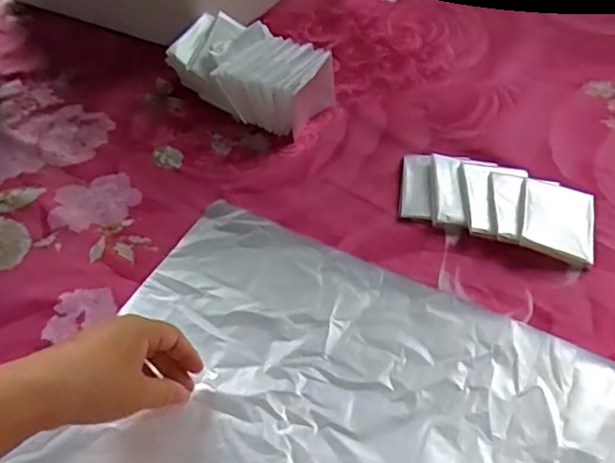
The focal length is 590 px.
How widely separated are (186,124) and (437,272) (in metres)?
0.318

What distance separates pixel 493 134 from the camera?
609mm

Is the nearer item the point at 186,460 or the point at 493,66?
the point at 186,460

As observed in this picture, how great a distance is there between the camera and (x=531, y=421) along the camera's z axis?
0.402 metres

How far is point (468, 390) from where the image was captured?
1.379 ft

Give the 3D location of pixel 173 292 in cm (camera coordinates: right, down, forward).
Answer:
(-11.2, 5.1, 49.3)

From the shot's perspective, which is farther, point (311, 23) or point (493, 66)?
point (311, 23)

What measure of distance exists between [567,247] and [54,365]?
398mm

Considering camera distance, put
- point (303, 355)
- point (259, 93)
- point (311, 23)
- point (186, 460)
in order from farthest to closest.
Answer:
point (311, 23)
point (259, 93)
point (303, 355)
point (186, 460)

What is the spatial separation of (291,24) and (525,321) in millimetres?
490

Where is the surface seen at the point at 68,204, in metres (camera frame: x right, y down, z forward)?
(-0.233, -0.027, 0.574)

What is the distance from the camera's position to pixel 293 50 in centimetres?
62.6

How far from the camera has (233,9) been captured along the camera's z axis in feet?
2.383

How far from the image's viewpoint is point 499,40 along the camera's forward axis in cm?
71.3

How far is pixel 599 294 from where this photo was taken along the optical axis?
46.8 centimetres

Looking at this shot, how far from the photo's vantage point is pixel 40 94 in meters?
0.681

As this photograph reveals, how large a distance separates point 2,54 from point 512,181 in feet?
2.083

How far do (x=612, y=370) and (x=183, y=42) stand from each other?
0.521 meters

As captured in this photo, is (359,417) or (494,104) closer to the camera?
(359,417)

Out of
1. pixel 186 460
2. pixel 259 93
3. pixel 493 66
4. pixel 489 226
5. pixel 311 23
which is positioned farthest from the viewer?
pixel 311 23

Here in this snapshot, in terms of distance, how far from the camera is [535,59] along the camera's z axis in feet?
2.236

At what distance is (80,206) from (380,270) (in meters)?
0.299

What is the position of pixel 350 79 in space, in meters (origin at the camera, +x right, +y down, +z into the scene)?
(0.050, -0.176, 0.682)
